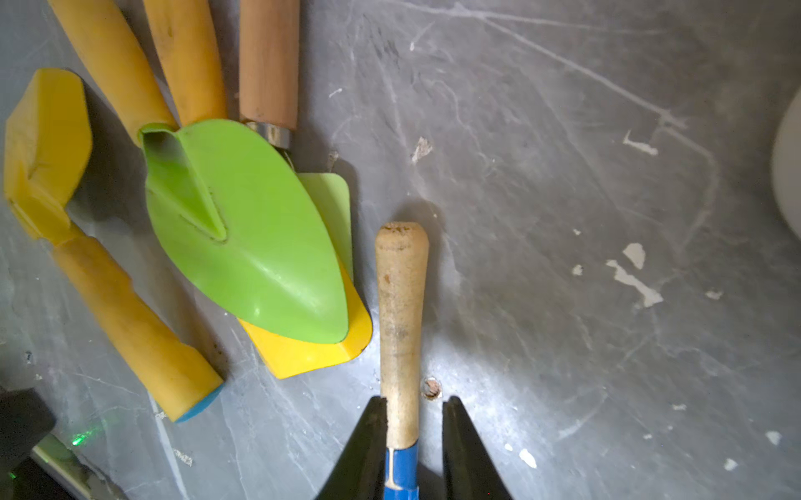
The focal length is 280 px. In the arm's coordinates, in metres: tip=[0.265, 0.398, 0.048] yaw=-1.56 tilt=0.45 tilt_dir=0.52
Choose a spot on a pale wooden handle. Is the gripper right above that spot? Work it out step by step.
Pale wooden handle: pixel (401, 240)
Spot straight below the gripper: (429, 359)
Error right in the image ~ -0.007 m
Error up in the image ~ 0.054 m
Image right, in the arm's axes = (cos(yaw), sin(yaw)) = (cos(-1.56), sin(-1.56)) = (0.011, -1.000)
Image up, in the arm's axes = (-sin(yaw), cos(yaw)) = (1.000, 0.011)
Move = error right * image right + error up * image up = -0.007 * (0.011, -1.000) + 0.054 * (1.000, 0.011) = (0.054, 0.008) m
Goal = tip + move = (0.265, 0.398) + (0.054, 0.008) = (0.319, 0.406) m
Distance to move = sqrt(0.054**2 + 0.008**2) = 0.055 m
Lined up (within 0.02 m)? 0.055 >= 0.02, so no
